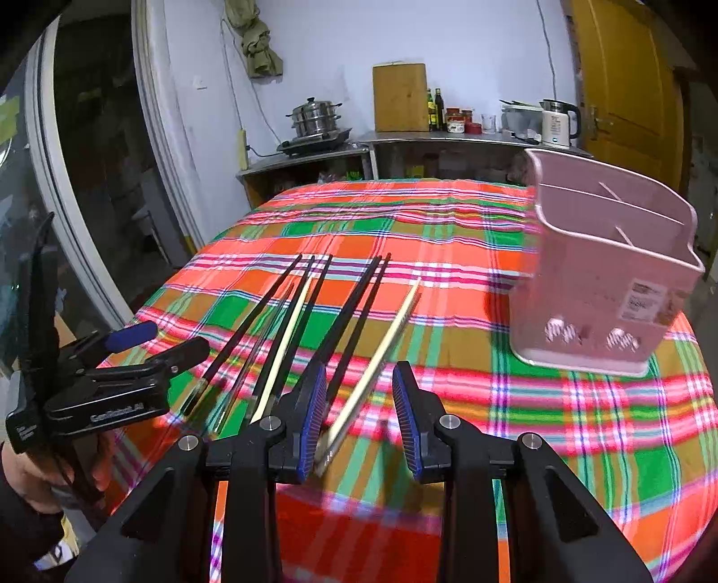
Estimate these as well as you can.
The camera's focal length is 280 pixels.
Question: Farther one, the surface at (440, 510) or the surface at (500, 164)?
Answer: The surface at (500, 164)

Question: Give me the range from the camera to the surface at (322, 224).
Answer: 0.409 m

Question: Depth reading at the surface at (379, 110)?
Answer: 1.325 m

Question: Depth reading at the surface at (168, 174)?
Answer: 1.037 m

Question: Depth-wise, the surface at (201, 135) or the surface at (291, 267): which comes first?
Answer: The surface at (291, 267)

Question: Find the distance between the surface at (168, 174) and the surface at (291, 267).
Answer: 1.255 m

Question: distance from the surface at (440, 510) to the surface at (500, 164)?
Answer: 1.658 m

